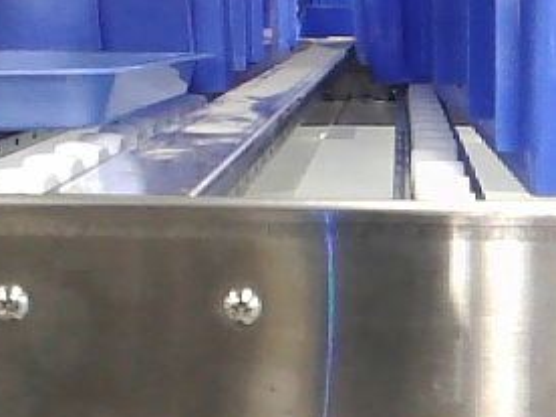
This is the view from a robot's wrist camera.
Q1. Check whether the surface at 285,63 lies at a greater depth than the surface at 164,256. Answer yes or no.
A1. yes

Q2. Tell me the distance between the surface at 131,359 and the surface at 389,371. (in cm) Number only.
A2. 6.4

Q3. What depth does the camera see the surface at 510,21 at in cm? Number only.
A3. 37.2

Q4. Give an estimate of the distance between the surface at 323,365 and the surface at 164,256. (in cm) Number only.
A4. 4.8

